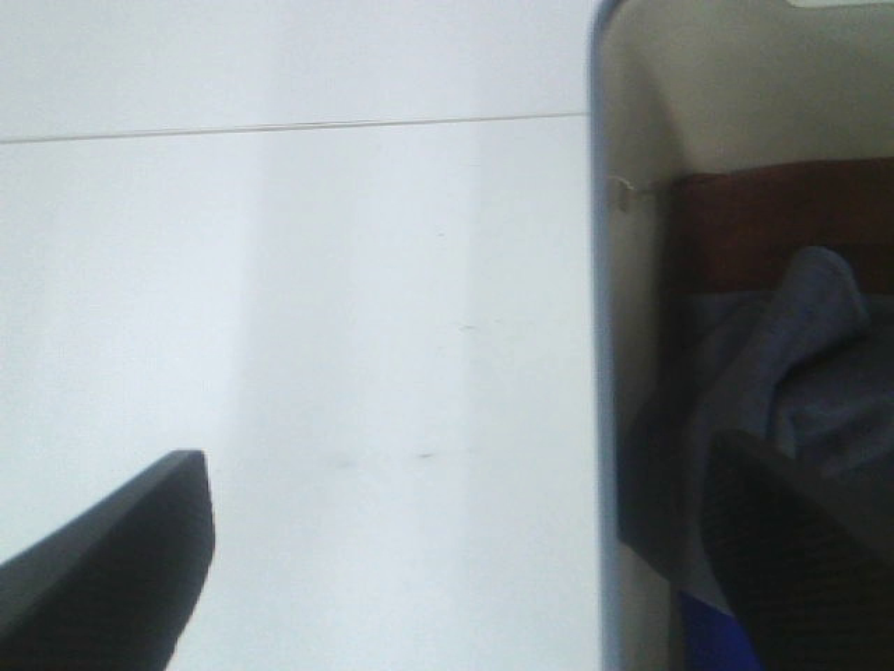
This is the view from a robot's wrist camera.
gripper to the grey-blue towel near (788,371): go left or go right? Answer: right
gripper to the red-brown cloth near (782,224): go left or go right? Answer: right
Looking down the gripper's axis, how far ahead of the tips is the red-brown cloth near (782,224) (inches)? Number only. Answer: 12.0
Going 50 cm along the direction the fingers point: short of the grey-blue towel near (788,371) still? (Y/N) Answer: N
